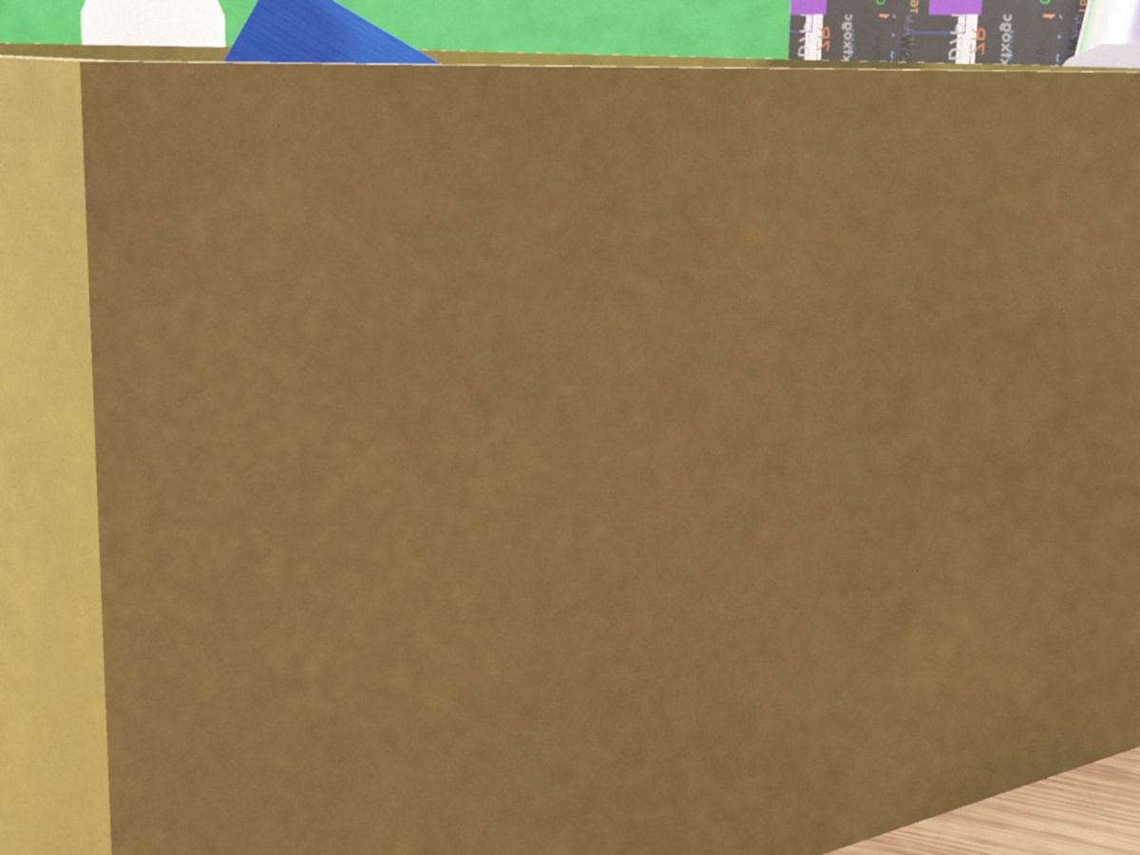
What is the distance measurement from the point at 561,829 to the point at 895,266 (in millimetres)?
134

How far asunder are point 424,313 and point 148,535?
60 mm

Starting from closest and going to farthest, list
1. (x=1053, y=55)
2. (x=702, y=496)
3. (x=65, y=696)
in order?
(x=65, y=696)
(x=702, y=496)
(x=1053, y=55)

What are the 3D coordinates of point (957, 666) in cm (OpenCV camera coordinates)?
(8.9, 5.5, 40.3)

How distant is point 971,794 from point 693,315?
0.495 ft

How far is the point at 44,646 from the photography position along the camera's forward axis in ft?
0.992

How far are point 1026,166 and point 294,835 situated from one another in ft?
0.694

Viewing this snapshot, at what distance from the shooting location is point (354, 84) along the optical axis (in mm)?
286

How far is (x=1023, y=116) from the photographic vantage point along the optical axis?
382 mm

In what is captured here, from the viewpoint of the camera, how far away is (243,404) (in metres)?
0.285

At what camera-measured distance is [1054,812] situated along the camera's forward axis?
411 millimetres

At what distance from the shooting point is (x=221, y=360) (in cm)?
28.1

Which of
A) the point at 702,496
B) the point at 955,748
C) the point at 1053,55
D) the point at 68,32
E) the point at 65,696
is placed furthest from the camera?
the point at 68,32

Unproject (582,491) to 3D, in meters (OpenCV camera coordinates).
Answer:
(0.002, 0.012, 0.329)

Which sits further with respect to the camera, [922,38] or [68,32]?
[68,32]

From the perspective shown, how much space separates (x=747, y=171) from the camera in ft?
1.110

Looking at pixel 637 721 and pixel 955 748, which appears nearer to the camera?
pixel 637 721

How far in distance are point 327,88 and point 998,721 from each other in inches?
9.05

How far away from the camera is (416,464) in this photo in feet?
1.006

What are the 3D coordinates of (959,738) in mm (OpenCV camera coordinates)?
(91, 72, 408)

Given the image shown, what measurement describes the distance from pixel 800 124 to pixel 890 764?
14.7 centimetres

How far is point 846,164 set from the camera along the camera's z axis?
354 millimetres
